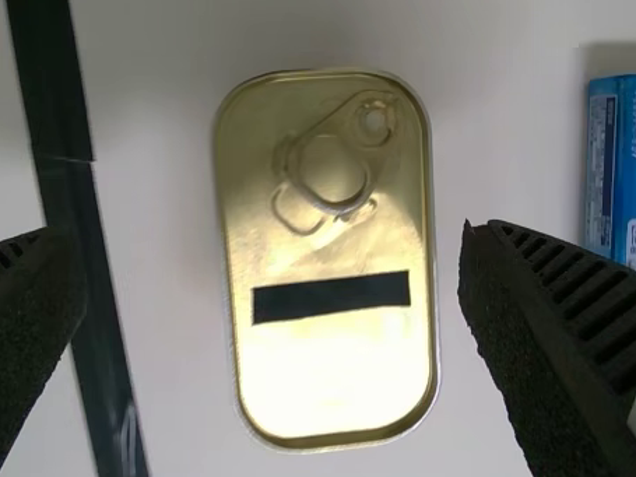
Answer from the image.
Compute the depth of the surface at (439, 460) in camera coordinates. Measure in m.
=> Around 0.215 m.
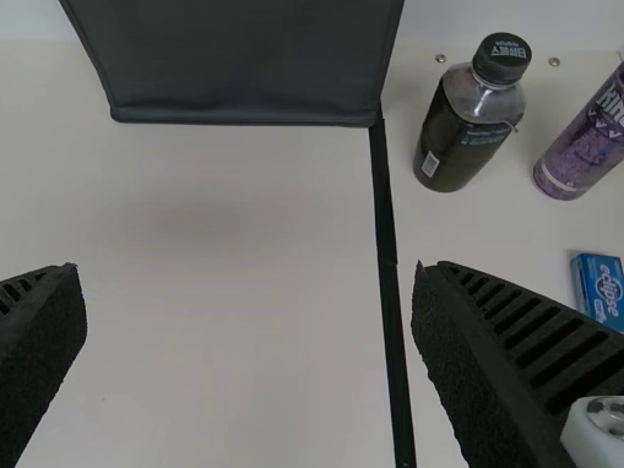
Compute the depth of the surface at (191, 411) in camera coordinates. Measure in m.
=> Around 0.404 m.
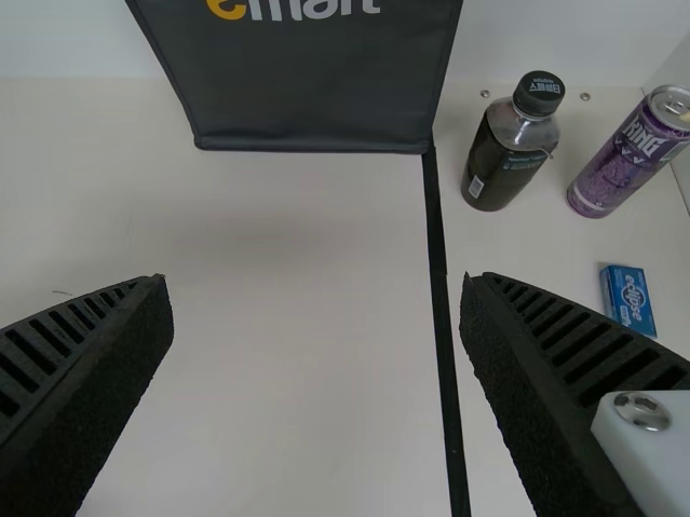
Compute the depth of the surface at (432, 269) in camera coordinates. Measure in m.
=> Around 0.476 m.
